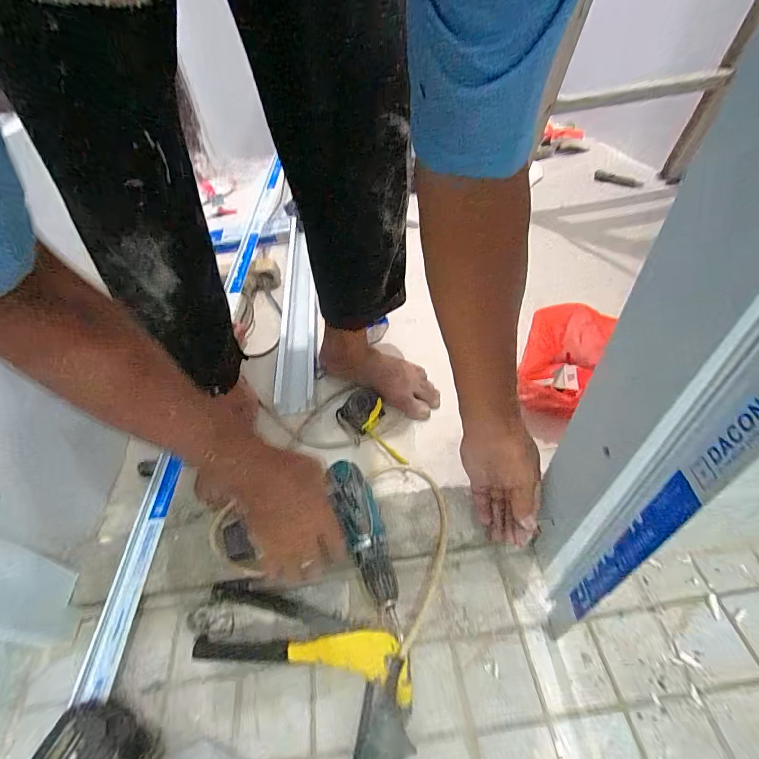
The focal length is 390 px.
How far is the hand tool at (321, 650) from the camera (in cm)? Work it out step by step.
Edge pixels: (196, 638), (412, 690)
Actual size parallel to the image plane ≈ 26.5 cm
Size in the image = √((412 − 196)² + (690 − 638)²) = 222 px
Depth = focal length × actual size ÷ size in the image = 390 × 26.5 ÷ 222 = 46.6 cm
